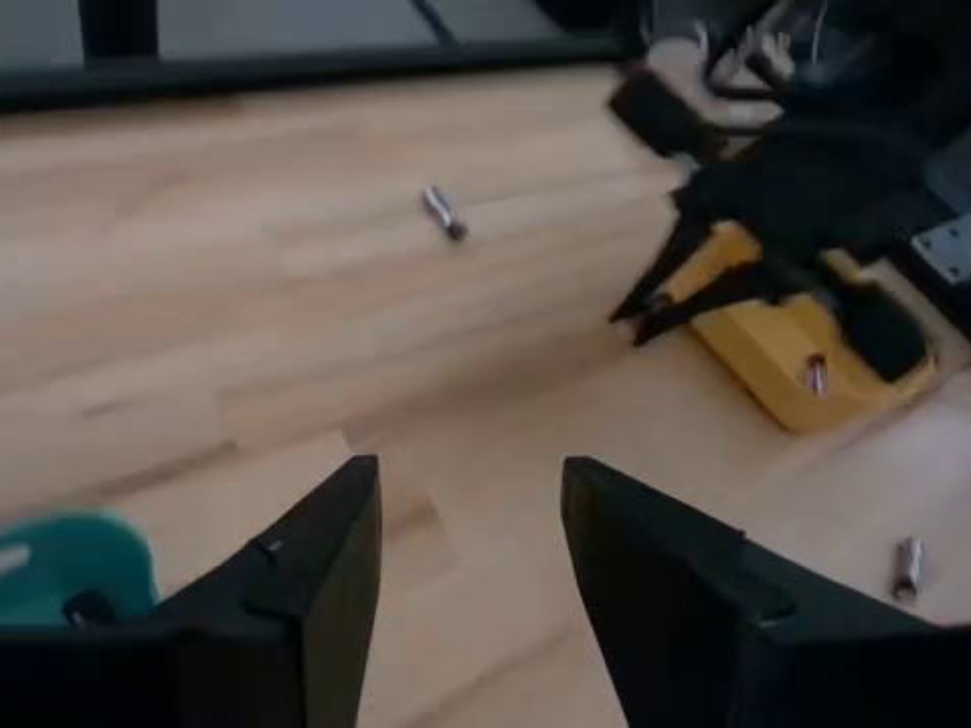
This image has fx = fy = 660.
| the copper-tipped battery @ column 907, row 567 vert. offset from the gripper axis, wrist cam | down: 19 cm |
| gripper lateral delta to the copper-tipped battery @ column 907, row 567 | right: 29 cm |
